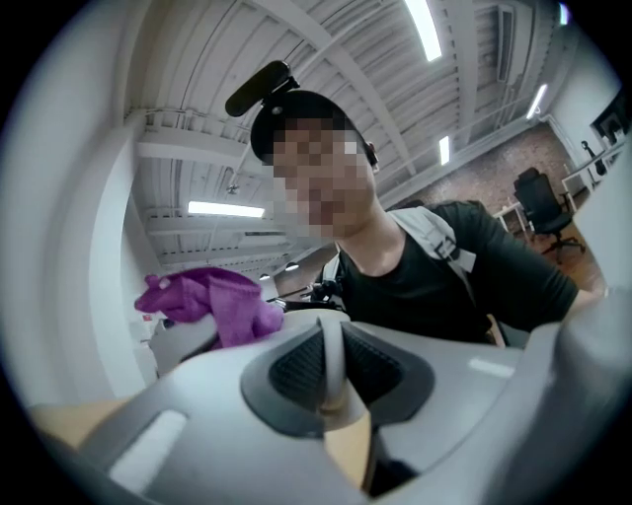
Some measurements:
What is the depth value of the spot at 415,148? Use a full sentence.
The distance between the lens and the spot at 415,148 is 259.3 centimetres.
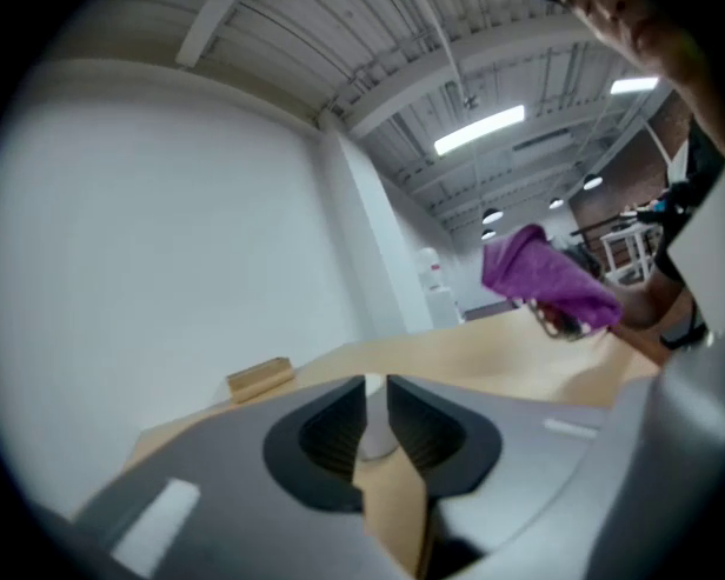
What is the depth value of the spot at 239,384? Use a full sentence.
The distance between the lens and the spot at 239,384 is 46.6 centimetres.
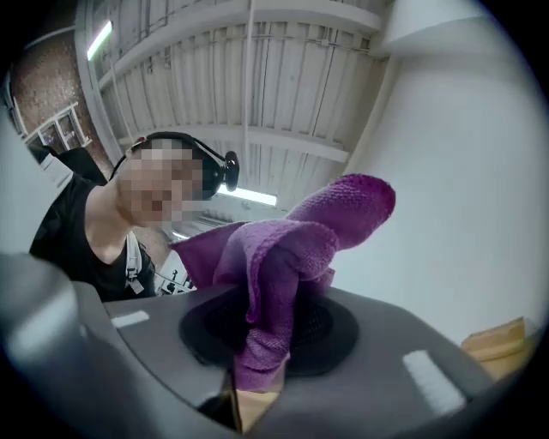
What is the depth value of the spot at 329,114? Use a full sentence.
The distance between the lens and the spot at 329,114 is 132.6 centimetres.
